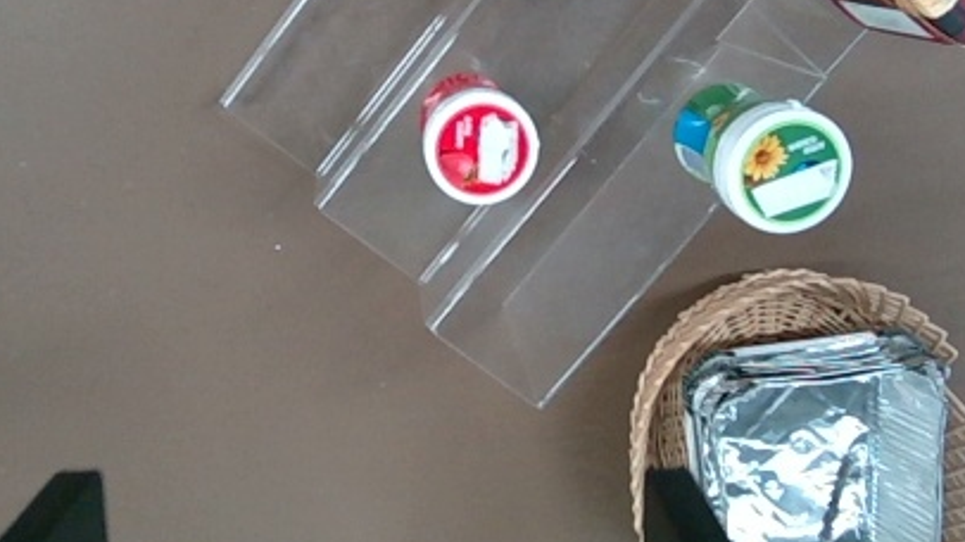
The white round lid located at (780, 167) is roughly 5.4 centimetres across.
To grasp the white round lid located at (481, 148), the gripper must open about 4.8 centimetres.
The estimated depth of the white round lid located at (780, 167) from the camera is 37.5 centimetres.
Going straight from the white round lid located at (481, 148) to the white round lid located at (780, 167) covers 12.1 centimetres.
